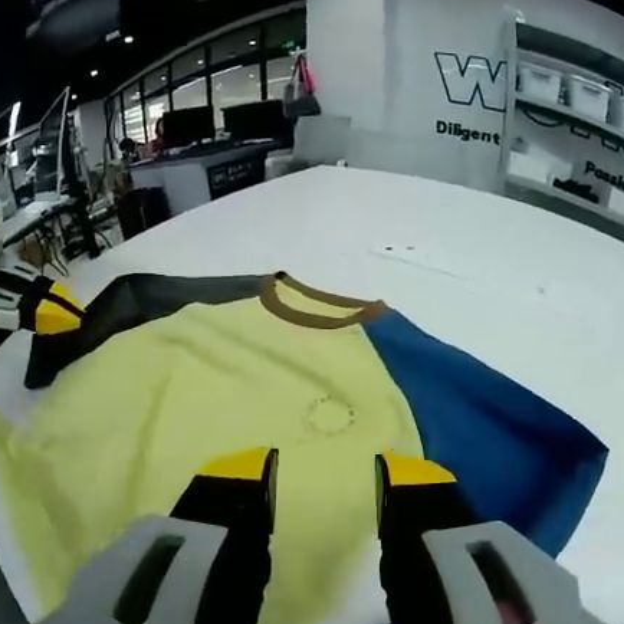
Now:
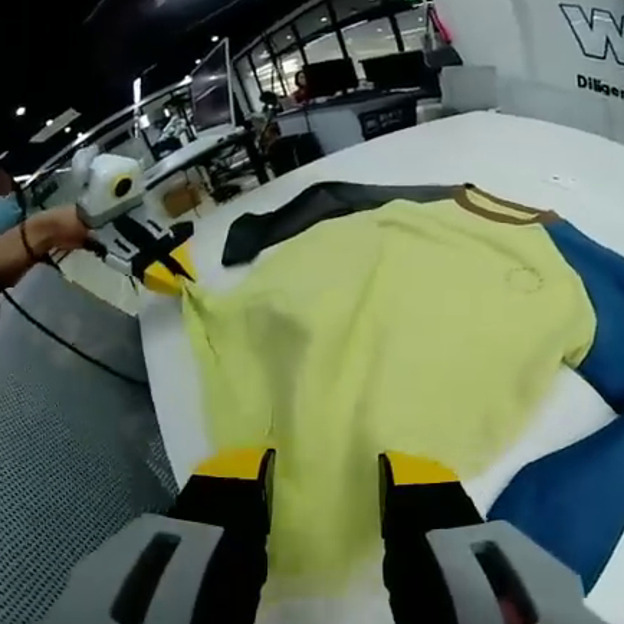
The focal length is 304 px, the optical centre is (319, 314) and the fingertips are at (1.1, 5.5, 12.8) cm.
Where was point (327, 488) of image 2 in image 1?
out of view
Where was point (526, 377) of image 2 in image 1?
[324, 568]
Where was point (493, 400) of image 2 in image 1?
[287, 594]
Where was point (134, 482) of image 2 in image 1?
out of view
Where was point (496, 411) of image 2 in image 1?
[292, 604]
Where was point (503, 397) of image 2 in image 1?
[298, 591]
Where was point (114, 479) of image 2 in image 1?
out of view
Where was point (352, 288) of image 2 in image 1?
[130, 439]
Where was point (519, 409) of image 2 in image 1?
[317, 601]
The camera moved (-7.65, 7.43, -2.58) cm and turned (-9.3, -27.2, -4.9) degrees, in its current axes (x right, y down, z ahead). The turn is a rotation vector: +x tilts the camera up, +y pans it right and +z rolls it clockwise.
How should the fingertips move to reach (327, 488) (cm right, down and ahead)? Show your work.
Match in image 1: out of view, so can't triangulate
Estimated depth ~ 15.1 cm
Right of the camera ~ 0.4 cm
Down from the camera ~ 9.8 cm
Offset = (right, down, depth) - fingertips = (0.4, 9.8, 15.1) - (1.1, 5.5, 12.8) = (-0.7, 4.3, 2.3) cm
Between the fingers? no
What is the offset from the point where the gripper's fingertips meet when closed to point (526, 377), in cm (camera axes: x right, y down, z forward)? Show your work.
Match in image 1: (324, 568)
Lens distortion: too large to triangulate
Estimated depth ~ 15.4 cm
Right of the camera ~ 12.8 cm
Down from the camera ~ 3.9 cm
Offset = (right, down, depth) - fingertips = (12.8, 3.9, 15.4) - (1.1, 5.5, 12.8) = (11.7, -1.6, 2.6) cm
Between the fingers? no
